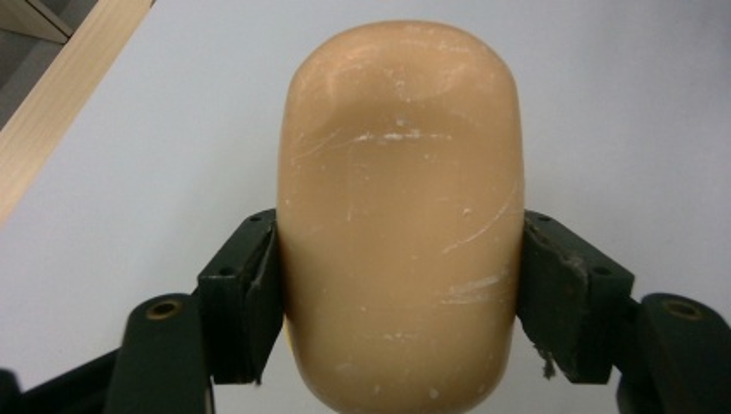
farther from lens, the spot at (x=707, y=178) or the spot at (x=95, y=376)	the spot at (x=707, y=178)
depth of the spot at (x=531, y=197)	21.0 cm
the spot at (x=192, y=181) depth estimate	25.2 cm
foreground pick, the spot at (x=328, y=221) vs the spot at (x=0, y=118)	the spot at (x=328, y=221)
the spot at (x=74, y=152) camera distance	28.0 cm
